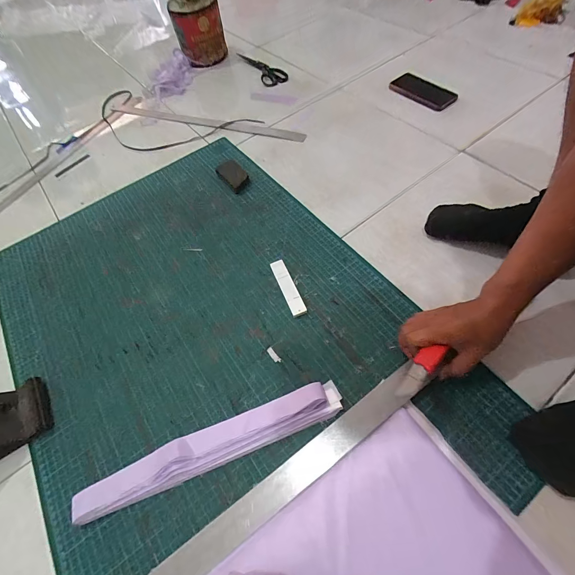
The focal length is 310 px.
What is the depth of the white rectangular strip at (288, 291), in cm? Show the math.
Opposite edges: (275, 261), (301, 315)
Real span ≈ 10.7 cm
Apparent span = √((301 − 275)² + (315 − 261)²) = 60 px
Depth = focal length × real span ÷ apparent span = 310 × 10.7 ÷ 60 = 55.3 cm
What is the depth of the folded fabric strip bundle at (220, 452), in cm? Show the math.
Opposite edges: (70, 509), (338, 390)
Real span ≈ 40.4 cm
Apparent span = √((338 − 70)² + (509 − 390)²) = 293 px
Depth = focal length × real span ÷ apparent span = 310 × 40.4 ÷ 293 = 42.7 cm
